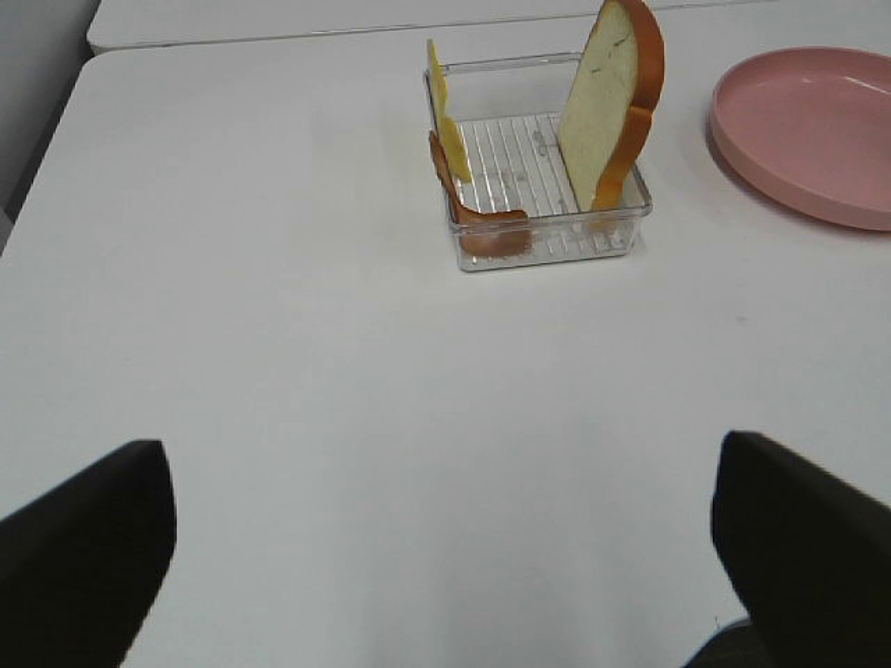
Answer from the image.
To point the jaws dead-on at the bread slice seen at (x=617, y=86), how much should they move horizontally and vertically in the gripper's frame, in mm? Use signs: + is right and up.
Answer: +118, +45
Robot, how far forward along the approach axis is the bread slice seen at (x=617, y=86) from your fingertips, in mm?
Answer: 364
